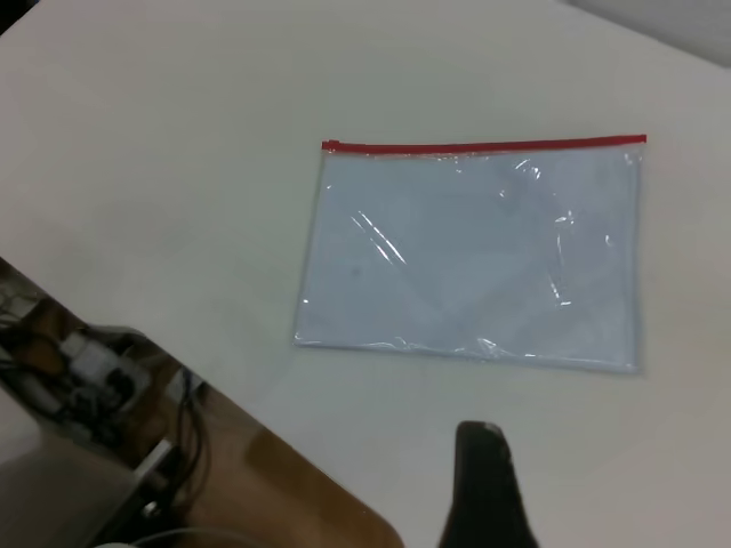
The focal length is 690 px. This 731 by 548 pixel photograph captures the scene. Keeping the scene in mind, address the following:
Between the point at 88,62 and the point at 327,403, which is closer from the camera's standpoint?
the point at 327,403

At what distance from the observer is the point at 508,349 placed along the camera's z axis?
24.68 inches

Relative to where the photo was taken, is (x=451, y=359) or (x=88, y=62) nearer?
(x=451, y=359)

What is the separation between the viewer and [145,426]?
2.108ft

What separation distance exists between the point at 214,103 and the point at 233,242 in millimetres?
190

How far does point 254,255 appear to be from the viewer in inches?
27.88

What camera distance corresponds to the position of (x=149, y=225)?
74.2 cm

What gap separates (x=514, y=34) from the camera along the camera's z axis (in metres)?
0.79

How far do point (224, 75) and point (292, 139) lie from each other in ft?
0.44

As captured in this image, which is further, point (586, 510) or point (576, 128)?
point (576, 128)

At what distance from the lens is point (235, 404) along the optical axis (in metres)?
0.64

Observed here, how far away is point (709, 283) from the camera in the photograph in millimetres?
628

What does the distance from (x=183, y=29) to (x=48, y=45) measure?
0.18 meters

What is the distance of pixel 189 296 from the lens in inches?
27.49

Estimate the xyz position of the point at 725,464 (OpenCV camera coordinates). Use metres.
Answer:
(0.294, 0.148, 0.562)

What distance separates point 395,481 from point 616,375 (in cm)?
21.1

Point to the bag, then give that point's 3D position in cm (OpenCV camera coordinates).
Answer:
(636, 140), at (27.7, -13.9, 70.0)

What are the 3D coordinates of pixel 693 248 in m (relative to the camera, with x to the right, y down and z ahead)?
(0.307, -0.029, 0.644)
